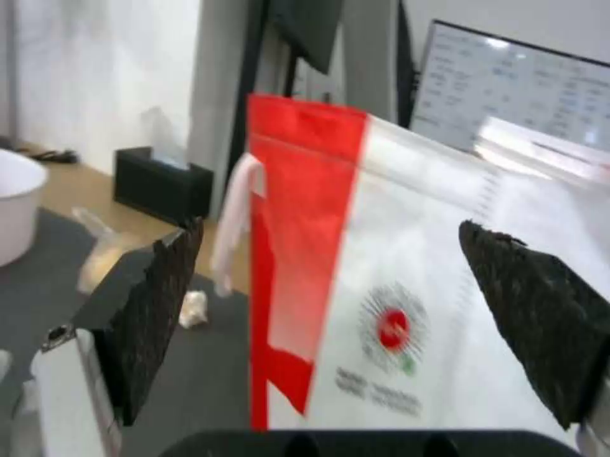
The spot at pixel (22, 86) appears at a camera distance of 87 cm.
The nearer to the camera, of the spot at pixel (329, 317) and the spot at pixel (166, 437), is the spot at pixel (329, 317).
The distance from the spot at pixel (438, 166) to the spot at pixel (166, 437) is 33 cm.
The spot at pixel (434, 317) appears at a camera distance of 20 cm.
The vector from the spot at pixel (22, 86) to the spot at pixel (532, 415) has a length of 123 cm.
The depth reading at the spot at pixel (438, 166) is 18 cm.
